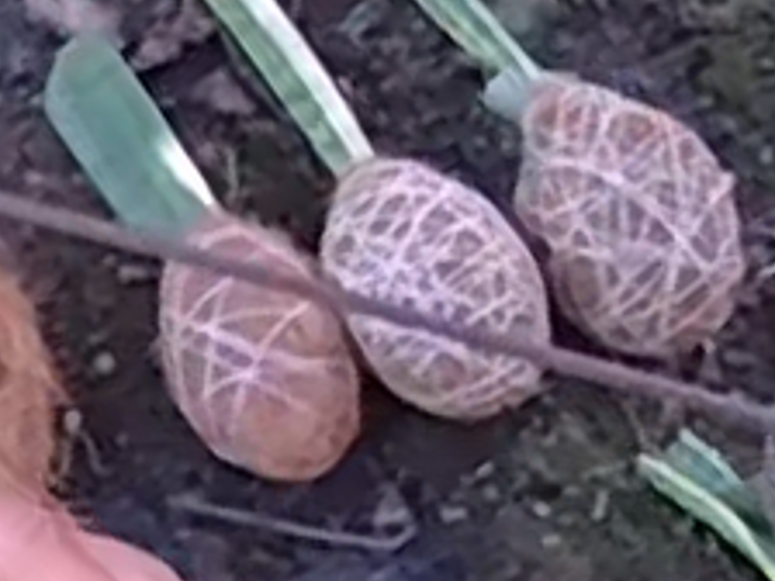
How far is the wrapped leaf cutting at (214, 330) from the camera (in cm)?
79.3
